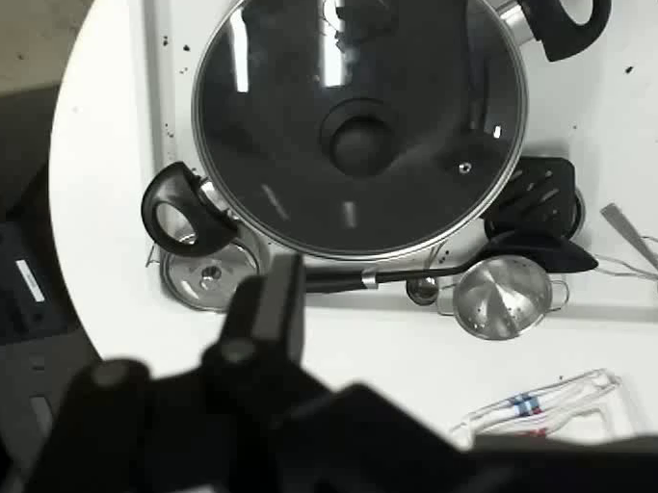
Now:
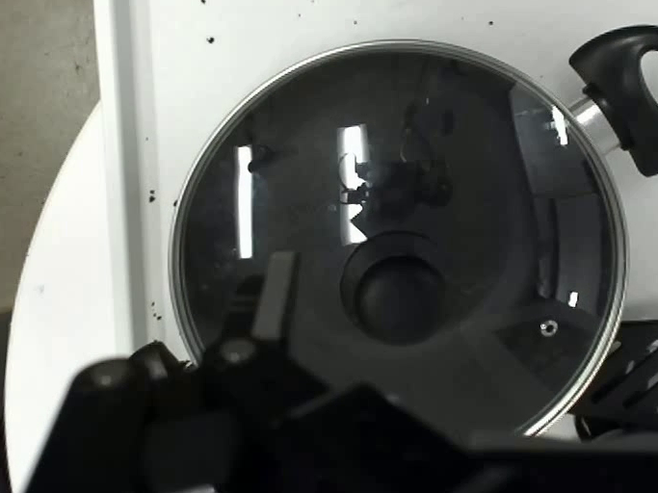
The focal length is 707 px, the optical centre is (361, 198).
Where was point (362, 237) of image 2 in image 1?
[337, 100]
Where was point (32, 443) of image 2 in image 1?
[73, 223]
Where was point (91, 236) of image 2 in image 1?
[116, 69]
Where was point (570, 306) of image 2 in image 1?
[485, 152]
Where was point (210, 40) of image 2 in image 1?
out of view
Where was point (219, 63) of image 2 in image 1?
out of view
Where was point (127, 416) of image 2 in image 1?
on the gripper
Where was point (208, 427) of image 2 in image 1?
on the gripper
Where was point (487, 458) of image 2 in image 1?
on the gripper
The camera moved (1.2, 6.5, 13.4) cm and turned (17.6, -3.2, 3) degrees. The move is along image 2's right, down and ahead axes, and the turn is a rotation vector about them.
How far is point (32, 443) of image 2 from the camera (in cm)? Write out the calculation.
In image 1: (73, 223)
Lens distortion: small
Corrected for the turn = (73, 223) rotated by (-17.6, 3.2, -3) degrees = (109, 462)
Parallax in x = 109 - 32 = 77 px
Pixels from centre = 109 - 361 = -252 px
Depth = (focal length * move right - pixels from centre * move ahead) / parallax = (707 * 1.2 - (-252) * 13.4) / 77 = (848.4 - (-3376.8)) / 77 = 4225.2 / 77 = 54.9 cm
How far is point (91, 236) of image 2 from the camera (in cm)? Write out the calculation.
In image 1: (116, 69)
Lens distortion: small
Corrected for the turn = (116, 69) rotated by (-17.6, 3.2, -3) degrees = (160, 300)
Parallax in x = 160 - 91 = 69 px
Pixels from centre = 160 - 361 = -201 px
Depth = (focal length * move right - pixels from centre * move ahead) / parallax = (707 * 1.2 - (-201) * 13.4) / 69 = (848.4 - (-2693.4)) / 69 = 3541.8 / 69 = 51.3 cm
